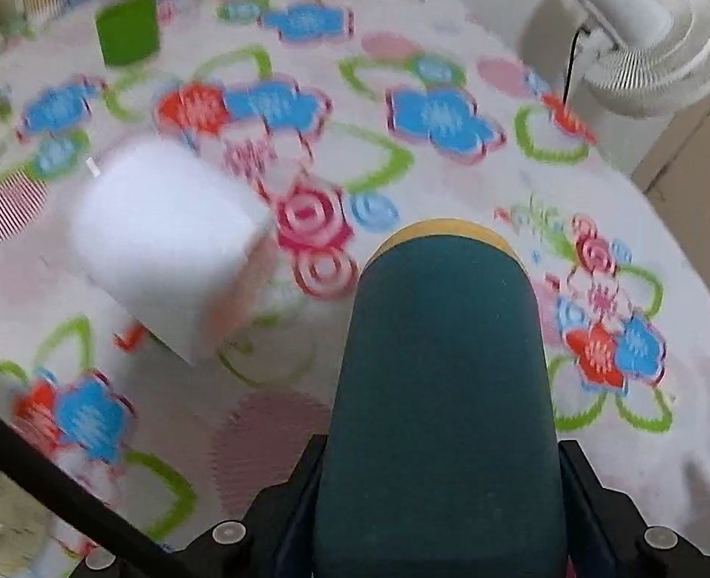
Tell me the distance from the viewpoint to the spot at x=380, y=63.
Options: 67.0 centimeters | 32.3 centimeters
32.3 centimeters
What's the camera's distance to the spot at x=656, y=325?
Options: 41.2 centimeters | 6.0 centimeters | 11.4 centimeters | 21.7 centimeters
21.7 centimeters
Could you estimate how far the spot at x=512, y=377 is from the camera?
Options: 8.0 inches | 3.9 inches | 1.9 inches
3.9 inches
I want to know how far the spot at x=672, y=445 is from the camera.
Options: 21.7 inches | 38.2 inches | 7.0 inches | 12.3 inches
7.0 inches
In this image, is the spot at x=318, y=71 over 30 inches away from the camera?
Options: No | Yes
No
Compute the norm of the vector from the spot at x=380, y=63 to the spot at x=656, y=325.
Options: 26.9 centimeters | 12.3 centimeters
26.9 centimeters
